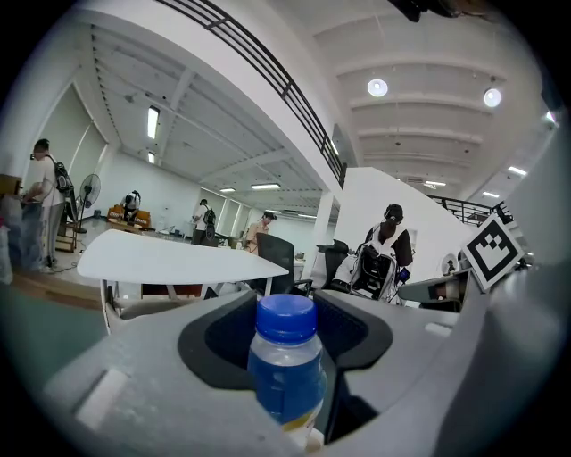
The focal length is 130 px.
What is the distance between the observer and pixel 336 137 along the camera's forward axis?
4.469 meters

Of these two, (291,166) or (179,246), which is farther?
(291,166)

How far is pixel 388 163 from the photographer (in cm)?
583.7

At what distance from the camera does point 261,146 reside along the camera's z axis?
8.287 feet

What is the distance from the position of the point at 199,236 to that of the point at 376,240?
174.43 inches

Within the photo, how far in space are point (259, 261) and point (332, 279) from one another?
1025 mm

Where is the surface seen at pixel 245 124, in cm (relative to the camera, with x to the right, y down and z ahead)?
(-67.4, -173.1, 193.0)

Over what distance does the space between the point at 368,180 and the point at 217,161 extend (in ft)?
15.063

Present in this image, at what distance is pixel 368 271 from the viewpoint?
0.915 m

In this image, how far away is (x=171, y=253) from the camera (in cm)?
61.0

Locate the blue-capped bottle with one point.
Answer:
(286, 361)

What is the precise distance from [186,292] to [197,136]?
3113 millimetres

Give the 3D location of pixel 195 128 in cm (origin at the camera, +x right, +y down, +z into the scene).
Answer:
(-184.3, -200.0, 211.1)

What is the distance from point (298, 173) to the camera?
3.317 metres

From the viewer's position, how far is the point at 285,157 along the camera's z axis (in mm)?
2373

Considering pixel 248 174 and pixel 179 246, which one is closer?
pixel 179 246

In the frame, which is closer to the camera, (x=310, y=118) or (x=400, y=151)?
(x=310, y=118)

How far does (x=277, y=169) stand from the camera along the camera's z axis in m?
3.359
